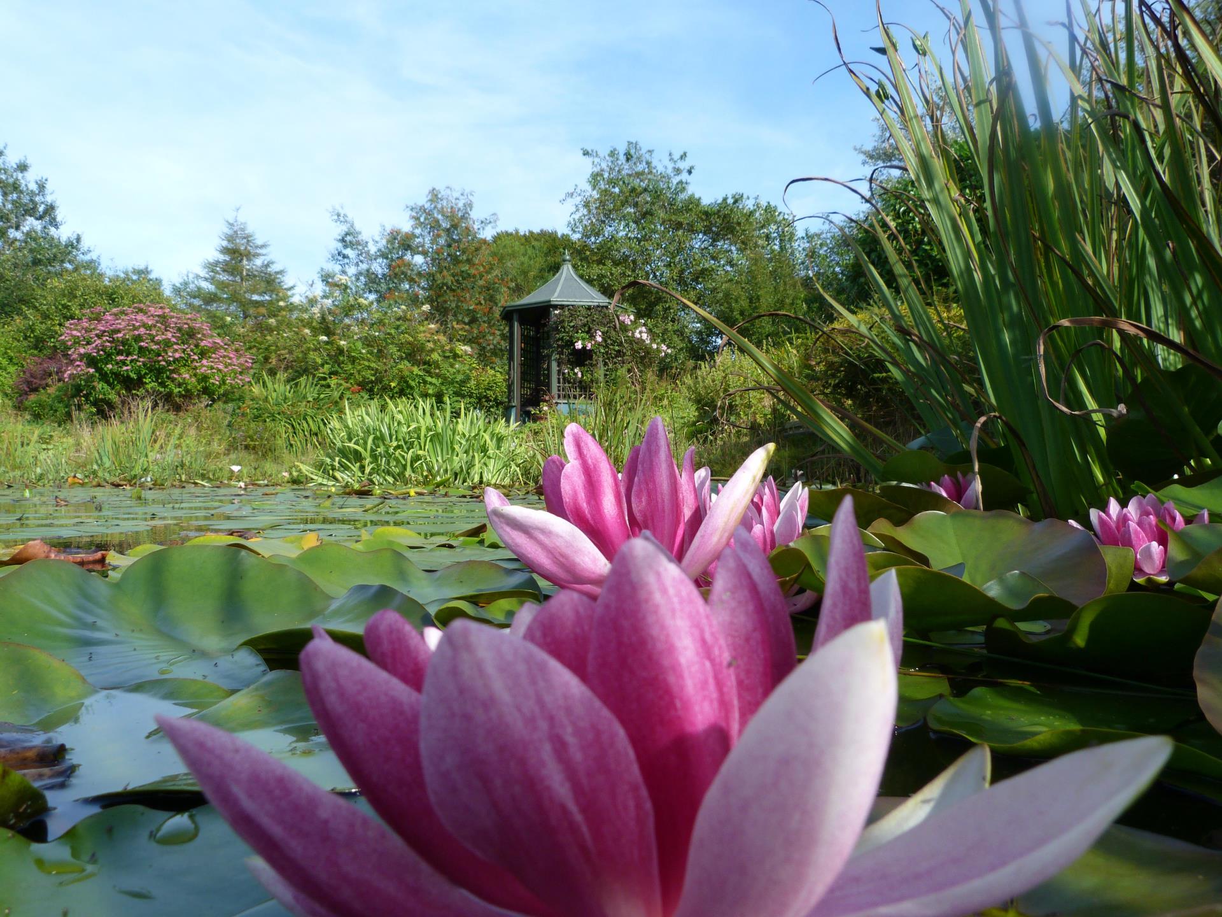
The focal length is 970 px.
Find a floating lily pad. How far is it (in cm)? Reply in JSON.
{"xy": [1007, 549], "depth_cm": 57.8}
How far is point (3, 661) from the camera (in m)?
0.513
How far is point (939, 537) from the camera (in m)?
0.596
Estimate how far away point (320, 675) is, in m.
0.281
